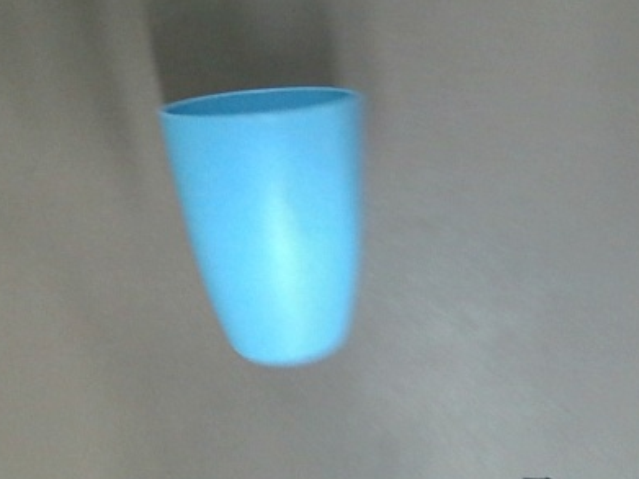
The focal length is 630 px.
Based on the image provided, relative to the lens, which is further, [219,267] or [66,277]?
[66,277]

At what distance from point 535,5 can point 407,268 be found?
0.428ft

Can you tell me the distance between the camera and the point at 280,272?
231 mm

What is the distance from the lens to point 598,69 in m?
0.272

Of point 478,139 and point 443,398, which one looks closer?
point 478,139

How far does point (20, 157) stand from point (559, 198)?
0.811 ft

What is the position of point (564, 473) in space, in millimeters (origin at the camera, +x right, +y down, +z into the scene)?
(135, 129, 332)

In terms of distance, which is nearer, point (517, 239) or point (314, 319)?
point (314, 319)

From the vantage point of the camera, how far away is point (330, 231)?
0.231 m

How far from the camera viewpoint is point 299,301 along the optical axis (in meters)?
0.240

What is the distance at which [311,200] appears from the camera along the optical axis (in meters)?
0.222

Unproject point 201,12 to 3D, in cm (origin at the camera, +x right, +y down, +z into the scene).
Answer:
(-4.9, -9.5, 27.4)

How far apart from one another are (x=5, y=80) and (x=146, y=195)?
0.075 meters

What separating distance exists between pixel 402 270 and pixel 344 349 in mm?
49

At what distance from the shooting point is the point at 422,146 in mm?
287

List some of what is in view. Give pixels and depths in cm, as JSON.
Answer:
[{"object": "cup", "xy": [270, 221], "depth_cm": 22.2}]

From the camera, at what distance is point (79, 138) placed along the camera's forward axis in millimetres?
293

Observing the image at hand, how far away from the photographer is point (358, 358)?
31.6 centimetres
